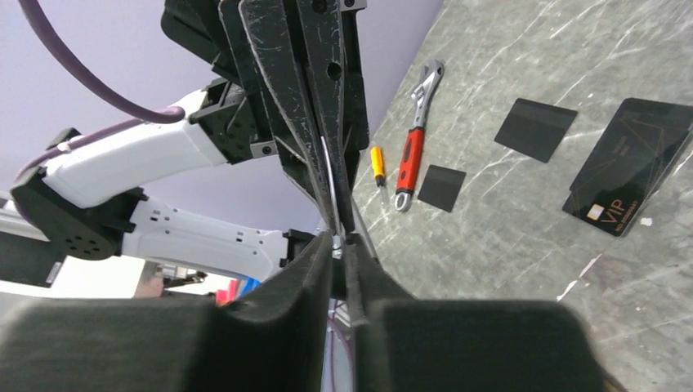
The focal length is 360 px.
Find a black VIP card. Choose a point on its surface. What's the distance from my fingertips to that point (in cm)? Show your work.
Where the fingertips would meet: pixel (339, 239), depth ≈ 14.9 cm
Black VIP card: pixel (643, 139), depth ≈ 26.3 cm
Forward = object depth - fingertip depth = 26.3 - 14.9 = 11.4 cm
Right of the fingertips ≈ 22.3 cm
Down from the fingertips ≈ -6.0 cm
Distance = √(forward² + right² + down²) = √(11.4² + 22.3² + (-6.0)²) = 25.8 cm
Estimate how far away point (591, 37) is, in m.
0.334
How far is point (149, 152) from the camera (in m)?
0.327
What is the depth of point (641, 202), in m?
0.251
